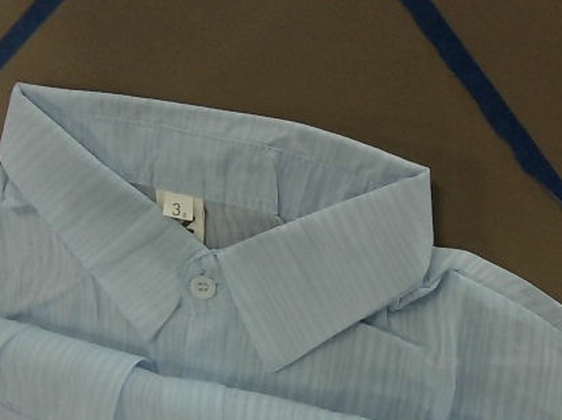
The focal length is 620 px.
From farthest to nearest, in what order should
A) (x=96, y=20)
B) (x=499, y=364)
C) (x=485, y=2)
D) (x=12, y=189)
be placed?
(x=12, y=189)
(x=96, y=20)
(x=499, y=364)
(x=485, y=2)

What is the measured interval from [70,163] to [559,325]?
0.778 feet

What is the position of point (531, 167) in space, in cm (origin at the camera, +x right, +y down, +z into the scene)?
(10.2, -1.7, 24.8)

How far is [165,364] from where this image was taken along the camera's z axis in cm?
32.1

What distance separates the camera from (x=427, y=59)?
0.827 feet

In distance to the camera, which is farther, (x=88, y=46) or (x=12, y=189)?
(x=12, y=189)

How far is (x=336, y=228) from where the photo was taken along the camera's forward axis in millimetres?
273

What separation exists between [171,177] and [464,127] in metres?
0.134

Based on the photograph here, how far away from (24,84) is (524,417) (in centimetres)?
28.0

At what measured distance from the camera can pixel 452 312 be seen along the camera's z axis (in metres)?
0.268

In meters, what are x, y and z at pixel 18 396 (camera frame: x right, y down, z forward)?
(-0.143, 0.102, 0.347)

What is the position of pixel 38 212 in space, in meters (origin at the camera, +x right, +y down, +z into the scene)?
(-0.122, 0.001, 0.322)

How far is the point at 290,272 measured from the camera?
0.287 meters

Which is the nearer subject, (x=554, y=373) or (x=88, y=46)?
(x=554, y=373)

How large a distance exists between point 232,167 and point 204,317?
77 mm

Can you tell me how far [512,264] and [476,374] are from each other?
5.3cm

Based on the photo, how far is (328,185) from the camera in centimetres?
27.2

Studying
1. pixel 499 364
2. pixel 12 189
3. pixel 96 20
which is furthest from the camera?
pixel 12 189

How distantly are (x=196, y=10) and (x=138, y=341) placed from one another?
0.165 m

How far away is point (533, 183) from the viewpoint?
24.9cm

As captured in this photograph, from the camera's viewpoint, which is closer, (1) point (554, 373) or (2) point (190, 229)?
(1) point (554, 373)

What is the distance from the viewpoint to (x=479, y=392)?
10.71 inches

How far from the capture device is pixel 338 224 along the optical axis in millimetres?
272
